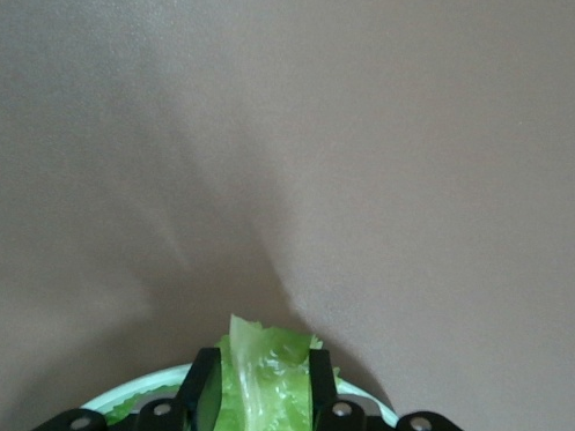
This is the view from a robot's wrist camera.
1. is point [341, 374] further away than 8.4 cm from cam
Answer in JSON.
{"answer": true}
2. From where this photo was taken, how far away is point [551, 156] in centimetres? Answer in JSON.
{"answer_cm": 21.3}
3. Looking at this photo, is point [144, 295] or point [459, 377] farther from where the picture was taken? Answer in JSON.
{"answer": "point [459, 377]"}
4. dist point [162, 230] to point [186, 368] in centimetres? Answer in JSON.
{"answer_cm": 5.5}
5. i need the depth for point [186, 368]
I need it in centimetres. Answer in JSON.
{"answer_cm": 16.9}
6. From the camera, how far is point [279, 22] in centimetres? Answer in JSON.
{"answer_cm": 18.1}
